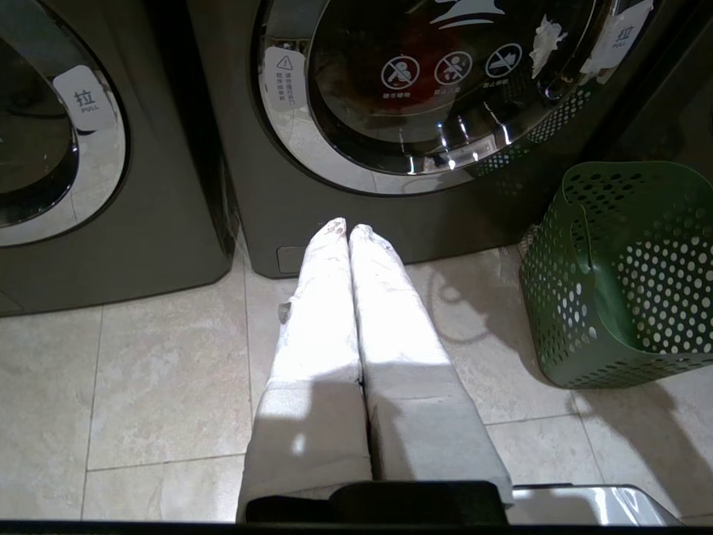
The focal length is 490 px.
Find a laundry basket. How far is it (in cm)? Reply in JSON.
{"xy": [645, 276], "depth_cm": 99.6}
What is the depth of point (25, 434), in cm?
100.6
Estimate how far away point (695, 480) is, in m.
0.89
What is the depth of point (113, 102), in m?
0.66
